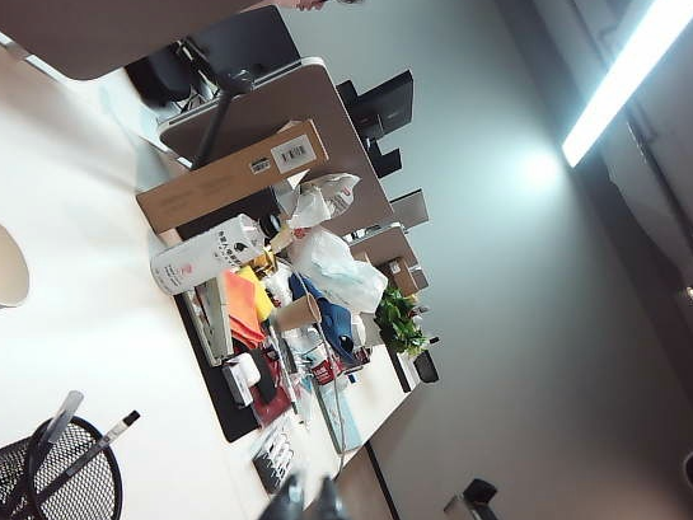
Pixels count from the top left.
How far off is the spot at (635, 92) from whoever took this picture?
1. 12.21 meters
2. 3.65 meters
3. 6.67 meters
2
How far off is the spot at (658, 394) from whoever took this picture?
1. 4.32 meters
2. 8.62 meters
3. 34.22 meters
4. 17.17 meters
1
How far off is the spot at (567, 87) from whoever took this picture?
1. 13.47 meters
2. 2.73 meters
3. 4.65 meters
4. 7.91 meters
3
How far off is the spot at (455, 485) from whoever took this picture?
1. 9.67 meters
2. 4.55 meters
2
